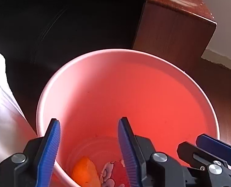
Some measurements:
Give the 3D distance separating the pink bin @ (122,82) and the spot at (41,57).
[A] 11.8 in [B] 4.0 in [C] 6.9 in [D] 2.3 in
A
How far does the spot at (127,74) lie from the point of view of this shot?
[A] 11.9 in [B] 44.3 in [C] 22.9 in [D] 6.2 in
A
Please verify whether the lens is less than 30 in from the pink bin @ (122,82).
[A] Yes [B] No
A
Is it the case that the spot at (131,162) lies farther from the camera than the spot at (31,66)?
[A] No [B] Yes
A
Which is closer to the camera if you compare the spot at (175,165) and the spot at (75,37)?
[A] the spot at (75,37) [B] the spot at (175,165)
B
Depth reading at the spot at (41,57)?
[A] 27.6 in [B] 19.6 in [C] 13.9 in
B
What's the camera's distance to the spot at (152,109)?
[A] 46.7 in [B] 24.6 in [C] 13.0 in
C
